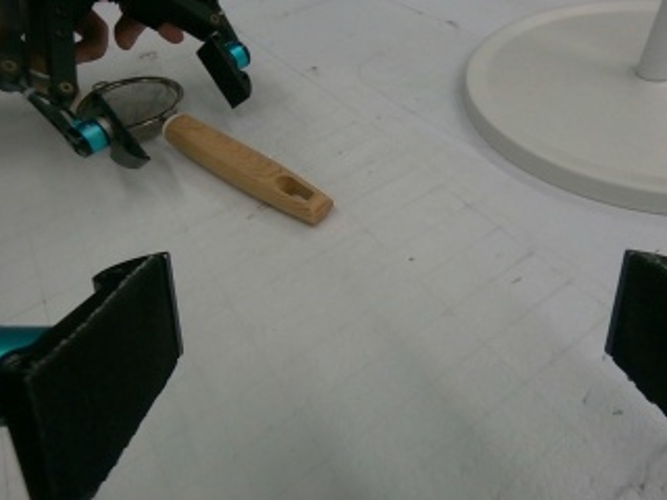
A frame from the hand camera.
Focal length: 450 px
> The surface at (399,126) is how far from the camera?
Around 268 mm
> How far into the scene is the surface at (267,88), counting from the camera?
Around 320 mm
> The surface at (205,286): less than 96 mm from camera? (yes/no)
No
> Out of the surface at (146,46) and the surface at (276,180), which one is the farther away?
The surface at (146,46)
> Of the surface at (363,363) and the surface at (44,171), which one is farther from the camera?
The surface at (44,171)
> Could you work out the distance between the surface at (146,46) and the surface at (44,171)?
Around 172 mm
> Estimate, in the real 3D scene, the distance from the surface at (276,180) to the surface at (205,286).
Around 62 mm
